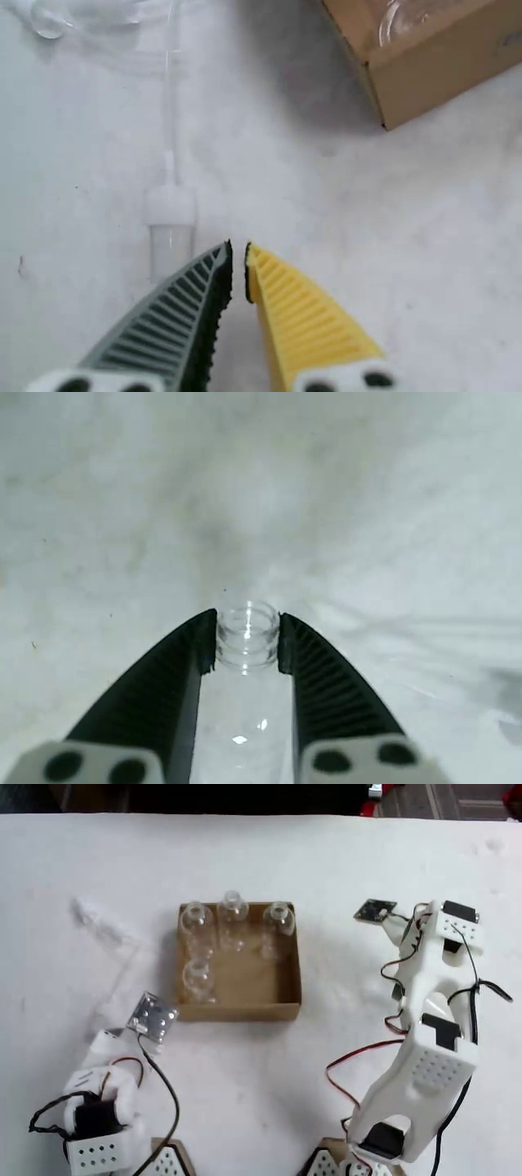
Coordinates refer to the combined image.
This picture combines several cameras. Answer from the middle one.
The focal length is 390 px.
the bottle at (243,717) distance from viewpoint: 20 cm.
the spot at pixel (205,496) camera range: 14 cm.
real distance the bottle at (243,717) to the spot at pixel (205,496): 11 cm.
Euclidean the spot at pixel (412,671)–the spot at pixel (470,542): 6 cm.
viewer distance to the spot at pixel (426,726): 19 cm.
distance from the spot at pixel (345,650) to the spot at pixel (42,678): 14 cm.
